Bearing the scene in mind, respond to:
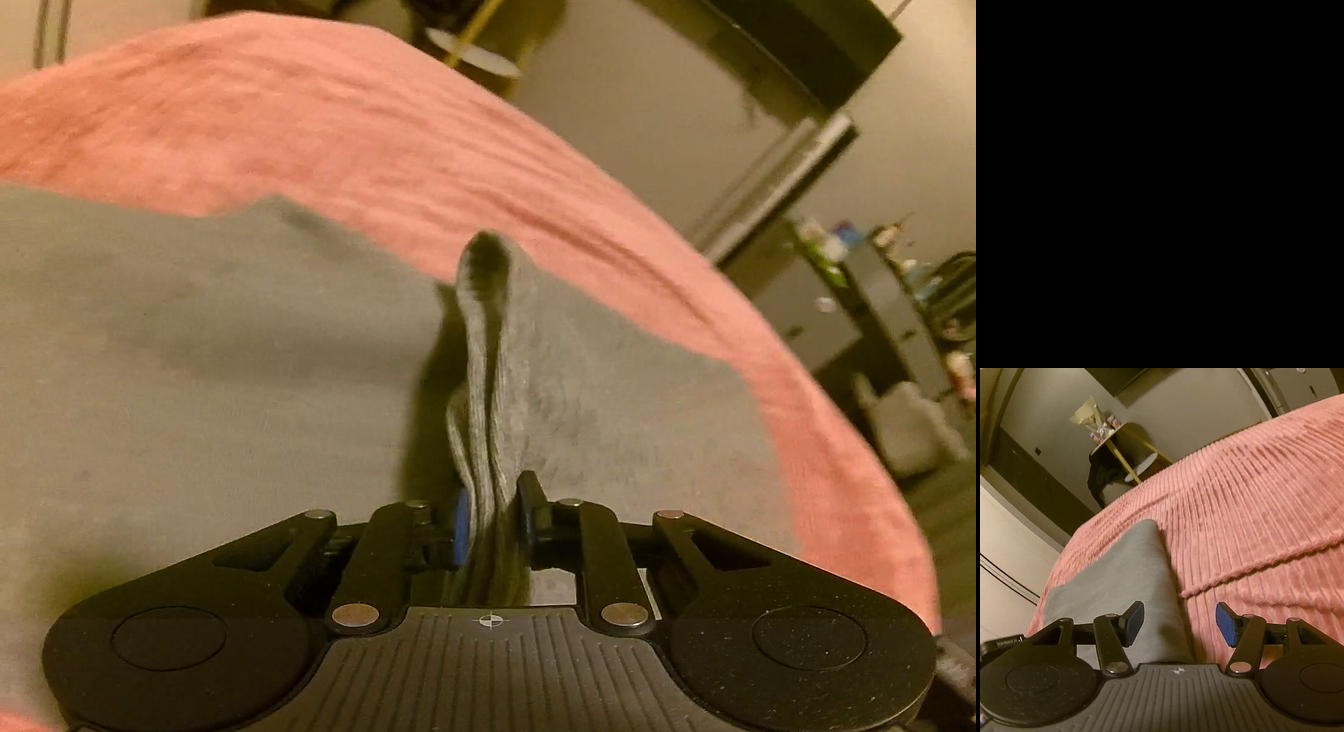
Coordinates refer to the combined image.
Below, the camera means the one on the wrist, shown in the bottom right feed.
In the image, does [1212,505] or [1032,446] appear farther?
[1032,446]

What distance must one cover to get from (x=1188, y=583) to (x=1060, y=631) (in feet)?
0.62

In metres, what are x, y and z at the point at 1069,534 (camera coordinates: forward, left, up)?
(3.083, 1.497, 0.260)

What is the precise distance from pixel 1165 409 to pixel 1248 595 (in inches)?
75.61

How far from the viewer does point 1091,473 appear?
199.4 cm

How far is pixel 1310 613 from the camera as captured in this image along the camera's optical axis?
0.13 metres

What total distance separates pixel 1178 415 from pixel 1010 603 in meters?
2.07

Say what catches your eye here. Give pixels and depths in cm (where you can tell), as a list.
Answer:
- pants (1131, 581)
- white wardrobe (985, 536)
- bedspread (1288, 522): 19.6 cm
- small round side table (1117, 454): 165.9 cm

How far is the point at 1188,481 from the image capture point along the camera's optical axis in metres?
0.42

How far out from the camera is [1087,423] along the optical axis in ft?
4.97

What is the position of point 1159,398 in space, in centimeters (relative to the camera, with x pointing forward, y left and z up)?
(149.3, 4.9, 136.0)

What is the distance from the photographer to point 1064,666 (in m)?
0.05

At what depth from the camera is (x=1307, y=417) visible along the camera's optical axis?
0.28m

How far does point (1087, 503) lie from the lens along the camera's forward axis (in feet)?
8.59

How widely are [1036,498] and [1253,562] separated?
317.8 cm

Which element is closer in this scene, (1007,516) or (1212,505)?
(1212,505)

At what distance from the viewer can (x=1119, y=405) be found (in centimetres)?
159.3

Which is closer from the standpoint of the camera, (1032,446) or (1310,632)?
(1310,632)
